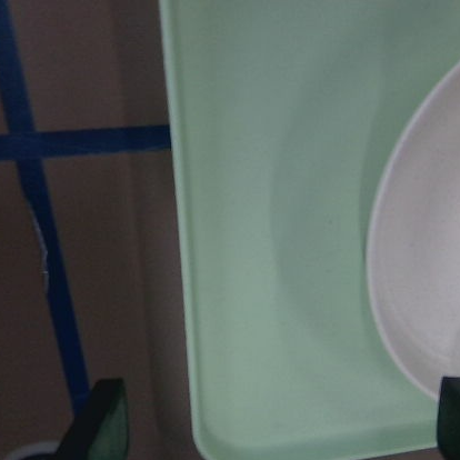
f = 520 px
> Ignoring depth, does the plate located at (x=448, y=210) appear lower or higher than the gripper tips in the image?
higher
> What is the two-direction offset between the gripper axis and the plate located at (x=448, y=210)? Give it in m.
right 0.084 m and up 0.045 m
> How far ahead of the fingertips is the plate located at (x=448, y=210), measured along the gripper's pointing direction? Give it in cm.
10.1 cm
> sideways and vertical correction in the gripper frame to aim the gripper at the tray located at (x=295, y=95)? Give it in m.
right 0.008 m and up 0.094 m
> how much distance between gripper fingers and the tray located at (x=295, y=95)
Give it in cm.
11.7 cm
